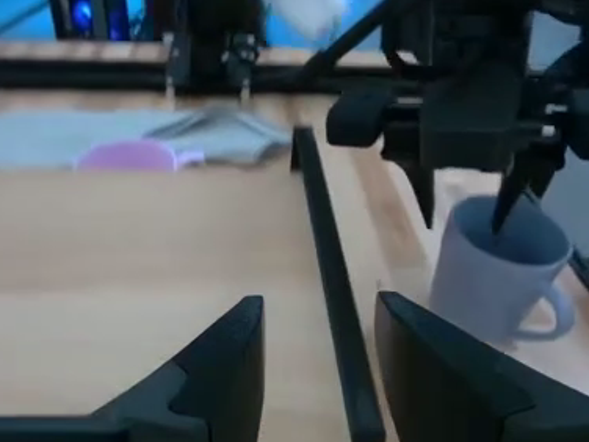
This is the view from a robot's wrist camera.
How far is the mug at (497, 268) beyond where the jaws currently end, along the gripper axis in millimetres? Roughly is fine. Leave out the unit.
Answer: 239
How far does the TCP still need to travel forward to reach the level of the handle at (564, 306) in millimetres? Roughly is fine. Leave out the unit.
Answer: 275
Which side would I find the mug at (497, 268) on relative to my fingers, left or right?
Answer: right
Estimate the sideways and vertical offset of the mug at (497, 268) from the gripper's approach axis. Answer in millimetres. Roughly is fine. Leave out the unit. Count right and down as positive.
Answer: +153, +98
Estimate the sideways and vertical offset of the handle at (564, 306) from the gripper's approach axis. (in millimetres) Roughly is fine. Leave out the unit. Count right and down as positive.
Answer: +232, +148
